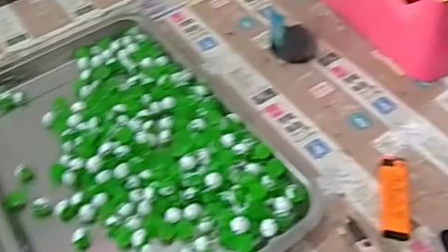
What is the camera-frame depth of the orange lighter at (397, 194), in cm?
49.3
